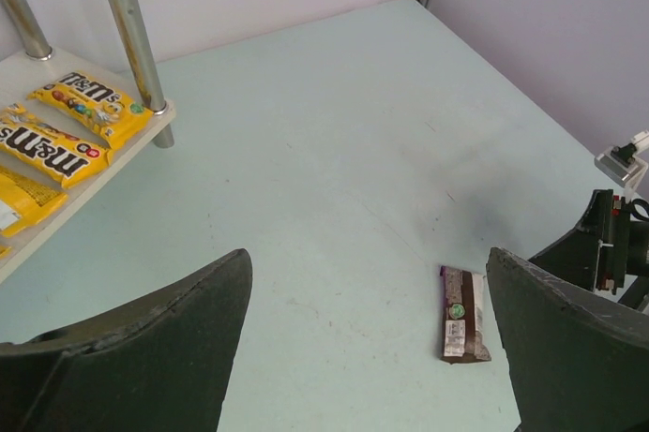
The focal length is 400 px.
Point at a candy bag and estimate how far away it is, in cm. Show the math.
Position in the image: (98, 104)
Opposite edges: (55, 82), (136, 131)
Size in the image = sqrt((136 - 55)^2 + (131 - 82)^2) = 95 px
Real size: about 10.6 cm
Depth = focal length * real size / size in the image = 400 * 10.6 / 95 = 44.6 cm
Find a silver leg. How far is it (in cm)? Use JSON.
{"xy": [135, 28], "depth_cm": 39.8}
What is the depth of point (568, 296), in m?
0.096
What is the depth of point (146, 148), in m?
0.536
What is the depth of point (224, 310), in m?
0.121
